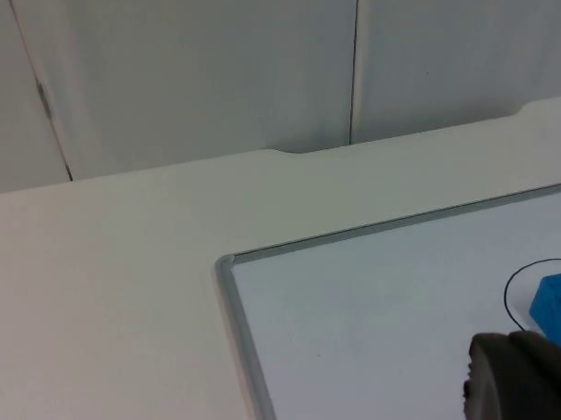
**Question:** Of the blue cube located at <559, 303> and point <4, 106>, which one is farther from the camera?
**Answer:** Point <4, 106>

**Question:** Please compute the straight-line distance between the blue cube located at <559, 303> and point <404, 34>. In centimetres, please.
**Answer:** About 42.7 centimetres

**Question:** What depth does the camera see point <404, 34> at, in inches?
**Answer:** About 30.6 inches

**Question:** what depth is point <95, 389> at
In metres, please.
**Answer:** About 0.494 metres

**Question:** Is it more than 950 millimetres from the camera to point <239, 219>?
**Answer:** No

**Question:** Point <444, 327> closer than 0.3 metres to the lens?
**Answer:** No

